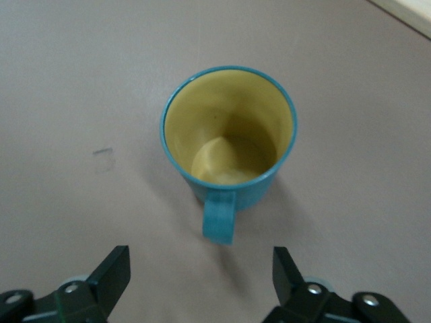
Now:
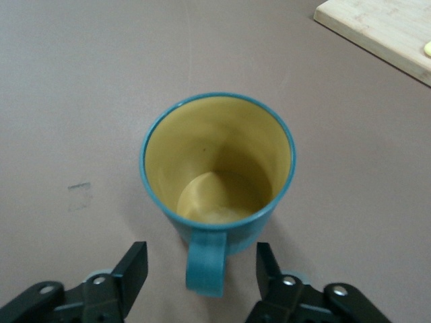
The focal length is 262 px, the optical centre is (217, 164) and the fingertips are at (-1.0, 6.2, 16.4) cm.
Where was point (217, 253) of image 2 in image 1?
[228, 207]
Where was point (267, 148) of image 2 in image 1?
[272, 115]
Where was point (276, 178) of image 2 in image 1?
[280, 143]
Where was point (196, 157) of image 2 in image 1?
[208, 124]
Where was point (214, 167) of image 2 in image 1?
[224, 132]
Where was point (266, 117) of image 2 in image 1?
[271, 88]
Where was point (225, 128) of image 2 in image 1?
[234, 98]
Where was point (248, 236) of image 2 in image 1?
[255, 194]
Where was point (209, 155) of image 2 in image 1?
[219, 121]
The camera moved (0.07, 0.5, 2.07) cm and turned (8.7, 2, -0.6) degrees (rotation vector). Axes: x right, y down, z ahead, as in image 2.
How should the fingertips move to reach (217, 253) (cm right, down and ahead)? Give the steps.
Same point in image 1: (228, 207)
Lens distortion: small
With the camera's turn undone = (228, 207) rotated by (-8.7, -2, 0.6) degrees = (218, 249)
Shift in y = 249 − 253 = -4 px, too small to triangulate
Depth ≈ 11.9 cm
Right of the camera = (x − centre x) × depth ÷ focal length = (217 − 217) × 11.9 ÷ 262 = 0.0 cm
Down from the camera = (y − centre y) × depth ÷ focal length = (253 − 164) × 11.9 ÷ 262 = 4.0 cm
From the fingertips = (right, down, depth) − fingertips = (0.0, 4.0, 11.9) − (-1.0, 6.2, 16.4) = (1.0, -2.2, -4.5) cm
If I closed now, would that point be between the fingertips? no
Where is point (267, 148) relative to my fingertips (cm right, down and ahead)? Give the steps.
Same point in image 1: (272, 115)
Lens distortion: small
With the camera's turn undone = (272, 115) rotated by (-8.7, -2, 0.6) degrees = (262, 156)
Shift in y = 156 − 148 = 8 px, too small to triangulate
Depth ≈ 17.2 cm
Right of the camera = (x − centre x) × depth ÷ focal length = (267 − 217) × 17.2 ÷ 262 = 3.3 cm
Down from the camera = (y − centre y) × depth ÷ focal length = (148 − 164) × 17.2 ÷ 262 = -1.1 cm
From the fingertips = (right, down, depth) − fingertips = (3.3, -1.1, 17.2) − (-1.0, 6.2, 16.4) = (4.3, -7.3, 0.8) cm
If I closed now, would that point be between the fingertips? no
